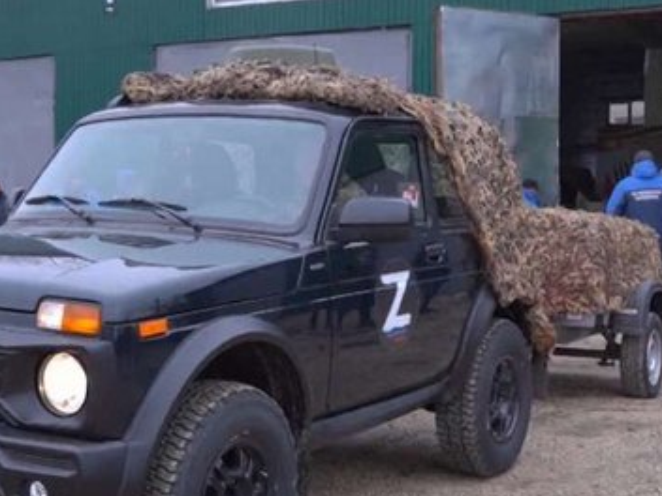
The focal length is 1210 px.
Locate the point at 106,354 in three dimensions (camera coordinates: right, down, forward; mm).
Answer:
(-714, 338, 3810)

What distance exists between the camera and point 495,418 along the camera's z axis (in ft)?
21.2

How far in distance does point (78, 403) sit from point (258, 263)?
0.97 metres

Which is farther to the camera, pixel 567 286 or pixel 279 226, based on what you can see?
pixel 567 286

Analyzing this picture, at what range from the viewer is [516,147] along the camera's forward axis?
14207 mm

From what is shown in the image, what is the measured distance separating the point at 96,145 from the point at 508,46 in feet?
31.1

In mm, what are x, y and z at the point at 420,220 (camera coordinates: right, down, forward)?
(423, -129, 5817)

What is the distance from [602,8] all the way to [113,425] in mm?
12287

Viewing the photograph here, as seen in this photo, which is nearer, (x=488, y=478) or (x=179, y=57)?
(x=488, y=478)

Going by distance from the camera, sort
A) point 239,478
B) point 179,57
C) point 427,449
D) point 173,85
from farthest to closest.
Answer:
point 179,57 → point 427,449 → point 173,85 → point 239,478

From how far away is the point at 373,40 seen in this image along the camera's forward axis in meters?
16.3

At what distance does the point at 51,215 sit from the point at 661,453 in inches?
152

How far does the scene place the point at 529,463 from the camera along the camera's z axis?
6.83 metres

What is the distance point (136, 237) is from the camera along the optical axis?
4.79m

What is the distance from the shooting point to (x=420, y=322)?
18.5ft

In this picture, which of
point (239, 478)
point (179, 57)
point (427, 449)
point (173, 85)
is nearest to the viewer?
point (239, 478)

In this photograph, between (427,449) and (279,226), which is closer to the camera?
(279,226)

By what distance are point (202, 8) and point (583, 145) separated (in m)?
13.2

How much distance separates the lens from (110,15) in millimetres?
17901

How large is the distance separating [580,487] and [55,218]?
9.87 ft

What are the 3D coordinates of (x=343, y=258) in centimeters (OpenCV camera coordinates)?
(5, 4, 504)

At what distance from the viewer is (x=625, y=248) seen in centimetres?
873

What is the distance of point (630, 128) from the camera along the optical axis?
26492 millimetres
